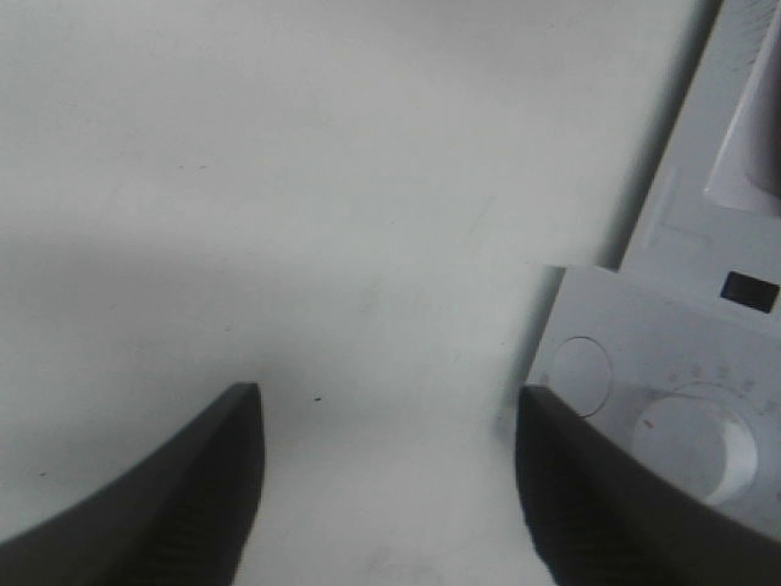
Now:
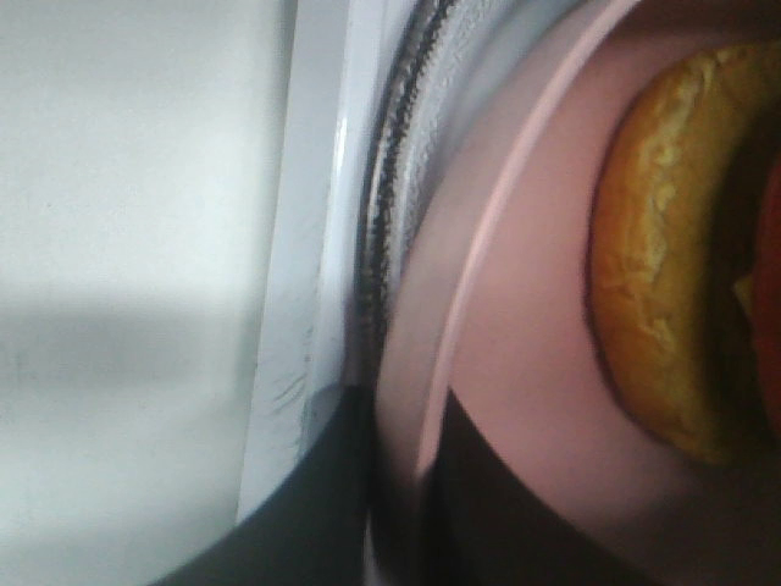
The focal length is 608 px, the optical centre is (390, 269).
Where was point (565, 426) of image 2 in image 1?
out of view
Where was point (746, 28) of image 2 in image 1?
out of view
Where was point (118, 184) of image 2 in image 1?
out of view
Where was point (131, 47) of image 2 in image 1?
out of view
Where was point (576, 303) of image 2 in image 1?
out of view
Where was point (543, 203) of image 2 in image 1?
out of view
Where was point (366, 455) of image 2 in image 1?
on the gripper
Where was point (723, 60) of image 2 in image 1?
out of view
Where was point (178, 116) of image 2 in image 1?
out of view
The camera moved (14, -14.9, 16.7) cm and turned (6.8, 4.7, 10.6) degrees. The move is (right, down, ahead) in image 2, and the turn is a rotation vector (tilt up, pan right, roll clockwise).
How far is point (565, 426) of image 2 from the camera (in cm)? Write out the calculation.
In image 1: out of view, so can't triangulate
Estimated depth ≈ 14.5 cm
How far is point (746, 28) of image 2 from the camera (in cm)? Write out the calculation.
In image 1: out of view, so can't triangulate
Estimated depth ≈ 13.6 cm
